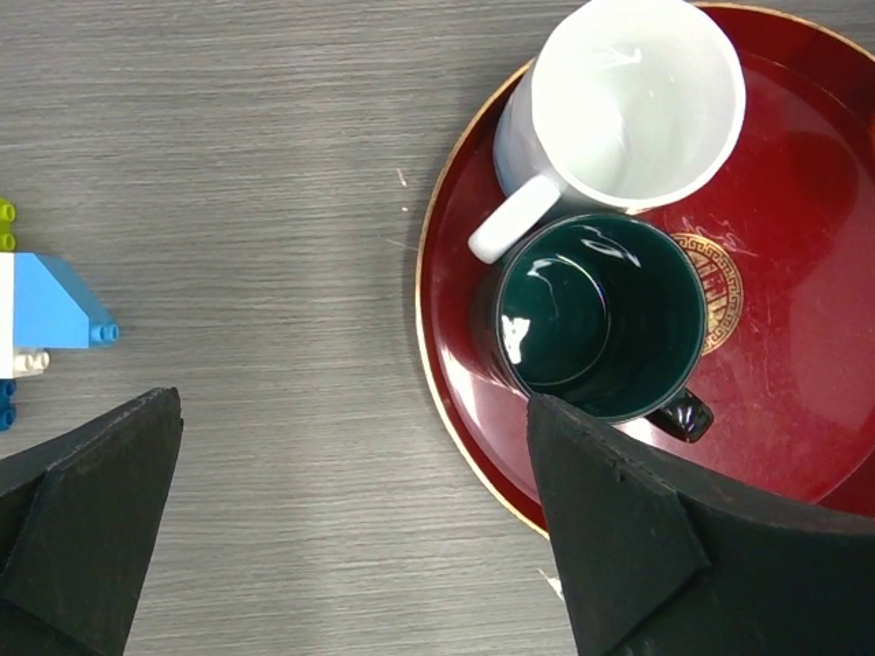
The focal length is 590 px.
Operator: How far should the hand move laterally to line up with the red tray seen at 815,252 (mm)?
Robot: Right: 258 mm
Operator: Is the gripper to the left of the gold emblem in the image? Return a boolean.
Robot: True
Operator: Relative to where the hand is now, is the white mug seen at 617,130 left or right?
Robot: Right
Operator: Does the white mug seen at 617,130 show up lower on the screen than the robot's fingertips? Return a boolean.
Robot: False
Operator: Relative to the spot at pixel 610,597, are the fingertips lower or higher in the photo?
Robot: Higher
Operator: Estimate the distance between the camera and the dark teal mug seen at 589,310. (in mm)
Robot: 318 mm
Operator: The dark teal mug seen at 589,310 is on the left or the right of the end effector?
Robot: Right
